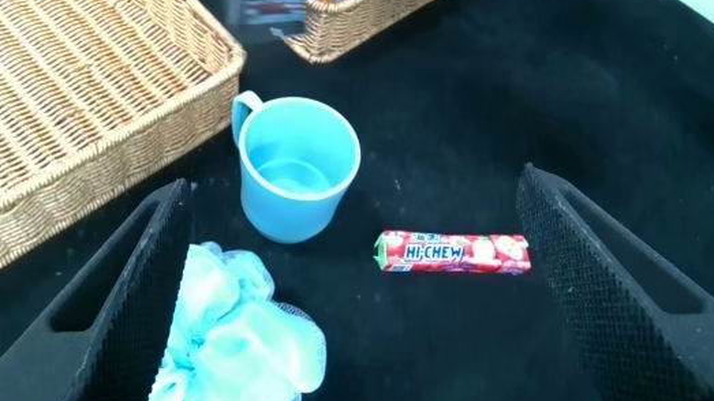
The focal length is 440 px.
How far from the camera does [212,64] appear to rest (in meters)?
0.372

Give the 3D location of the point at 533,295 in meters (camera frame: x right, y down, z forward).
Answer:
(0.146, 0.079, 0.380)

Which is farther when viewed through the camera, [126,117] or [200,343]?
[126,117]

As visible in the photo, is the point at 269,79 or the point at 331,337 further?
the point at 269,79

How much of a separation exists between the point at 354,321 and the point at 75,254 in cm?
21.1

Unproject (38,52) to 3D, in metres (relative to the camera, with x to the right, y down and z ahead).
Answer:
(-0.276, -0.129, 0.359)

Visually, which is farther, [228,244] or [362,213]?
[362,213]

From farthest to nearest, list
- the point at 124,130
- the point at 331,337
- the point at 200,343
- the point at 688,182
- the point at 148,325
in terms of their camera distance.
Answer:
the point at 688,182 > the point at 331,337 > the point at 124,130 > the point at 200,343 > the point at 148,325

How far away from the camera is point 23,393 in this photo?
0.058 metres

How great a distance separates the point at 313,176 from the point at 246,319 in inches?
6.12

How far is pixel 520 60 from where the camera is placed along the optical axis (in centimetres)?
52.2

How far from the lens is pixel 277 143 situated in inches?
12.93

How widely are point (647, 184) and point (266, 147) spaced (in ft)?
1.293

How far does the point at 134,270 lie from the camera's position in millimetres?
82

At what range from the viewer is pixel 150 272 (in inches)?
3.43

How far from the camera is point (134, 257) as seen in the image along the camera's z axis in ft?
0.278

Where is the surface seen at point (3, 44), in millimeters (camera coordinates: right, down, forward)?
(-305, -135, 354)

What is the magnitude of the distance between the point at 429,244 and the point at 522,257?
0.268ft

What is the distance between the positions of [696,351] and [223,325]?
193mm

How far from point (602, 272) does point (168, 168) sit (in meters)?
0.332

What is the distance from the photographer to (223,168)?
365mm

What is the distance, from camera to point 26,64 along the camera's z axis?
35.1cm

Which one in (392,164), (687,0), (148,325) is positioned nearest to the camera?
(148,325)
